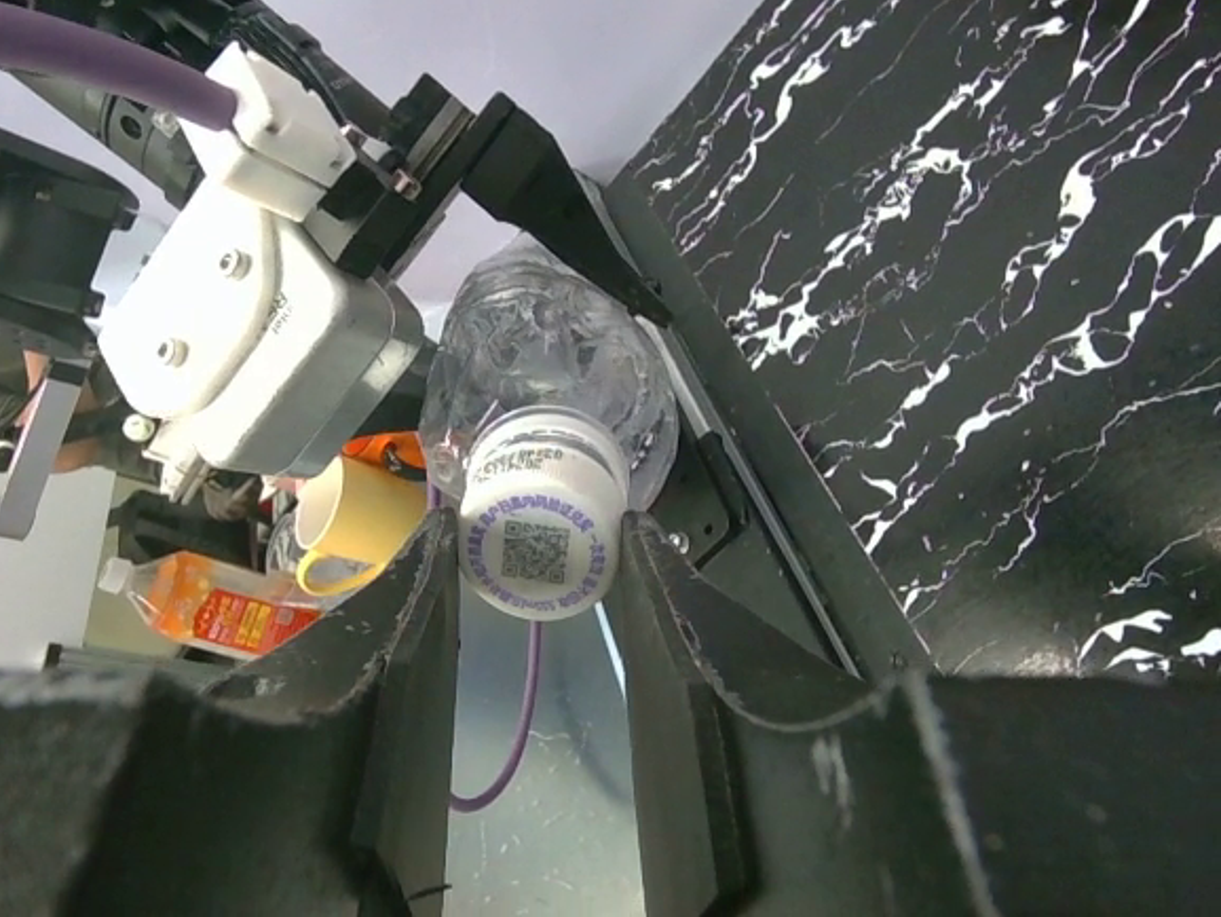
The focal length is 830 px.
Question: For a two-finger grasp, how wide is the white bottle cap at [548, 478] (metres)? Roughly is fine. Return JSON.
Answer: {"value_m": 0.03}

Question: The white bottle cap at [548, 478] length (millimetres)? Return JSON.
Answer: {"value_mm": 39}

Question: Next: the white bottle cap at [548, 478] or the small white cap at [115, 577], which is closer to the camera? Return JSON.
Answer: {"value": "white bottle cap"}

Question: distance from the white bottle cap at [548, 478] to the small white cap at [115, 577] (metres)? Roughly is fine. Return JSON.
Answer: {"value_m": 0.74}

